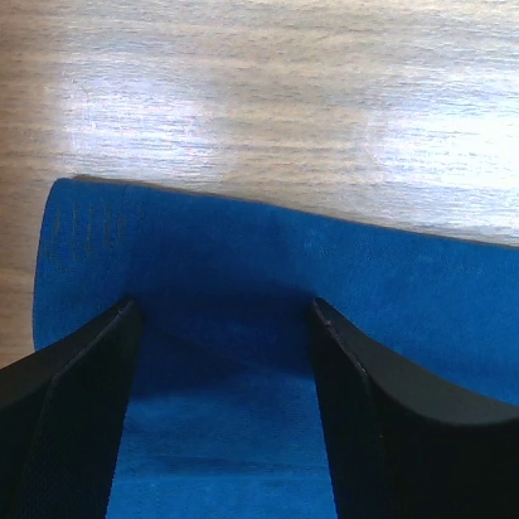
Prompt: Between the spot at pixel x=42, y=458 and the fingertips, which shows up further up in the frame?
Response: the fingertips

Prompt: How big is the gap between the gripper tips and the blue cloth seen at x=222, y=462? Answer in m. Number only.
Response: 0.058

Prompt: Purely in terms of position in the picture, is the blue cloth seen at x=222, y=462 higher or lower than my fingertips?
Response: lower

